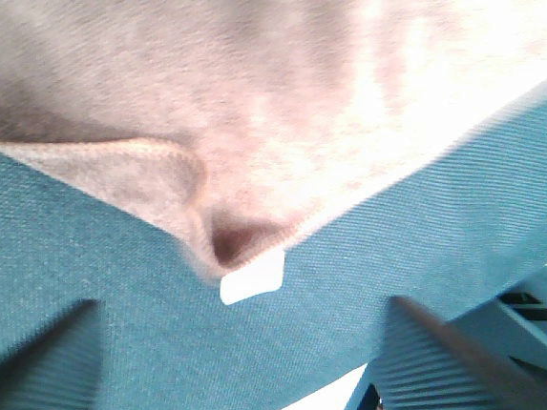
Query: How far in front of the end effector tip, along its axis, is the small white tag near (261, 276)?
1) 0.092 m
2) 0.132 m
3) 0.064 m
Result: 1) 0.092 m
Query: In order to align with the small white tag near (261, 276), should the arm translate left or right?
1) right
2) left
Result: 1) right
